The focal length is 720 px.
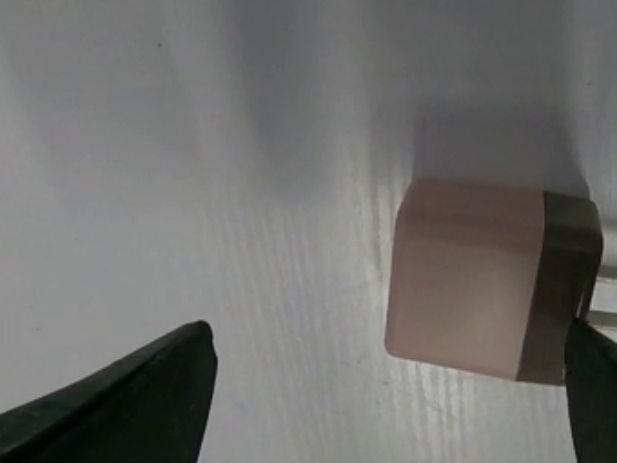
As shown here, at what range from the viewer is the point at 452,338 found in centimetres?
15.9

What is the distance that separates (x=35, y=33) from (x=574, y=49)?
0.424ft

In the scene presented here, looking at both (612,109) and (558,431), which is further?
(558,431)

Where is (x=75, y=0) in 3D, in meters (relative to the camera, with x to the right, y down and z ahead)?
(-0.055, -0.055, 0.180)

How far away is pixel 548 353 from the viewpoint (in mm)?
153

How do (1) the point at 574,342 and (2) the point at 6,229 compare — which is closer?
(1) the point at 574,342

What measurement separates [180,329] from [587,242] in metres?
0.085

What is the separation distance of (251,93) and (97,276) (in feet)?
0.244

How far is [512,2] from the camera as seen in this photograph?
0.153 meters

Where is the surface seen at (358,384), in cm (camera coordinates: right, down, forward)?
(1.5, 4.4, 20.6)

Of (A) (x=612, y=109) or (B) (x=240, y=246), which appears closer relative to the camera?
(A) (x=612, y=109)

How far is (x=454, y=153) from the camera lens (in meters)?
0.170

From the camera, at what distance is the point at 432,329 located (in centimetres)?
16.0

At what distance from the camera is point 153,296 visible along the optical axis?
0.694 feet

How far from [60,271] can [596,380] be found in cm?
15.6

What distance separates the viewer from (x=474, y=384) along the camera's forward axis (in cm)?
19.7

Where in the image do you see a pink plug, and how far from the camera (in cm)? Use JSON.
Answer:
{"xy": [492, 280], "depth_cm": 14.9}

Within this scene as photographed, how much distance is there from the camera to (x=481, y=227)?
0.481 ft
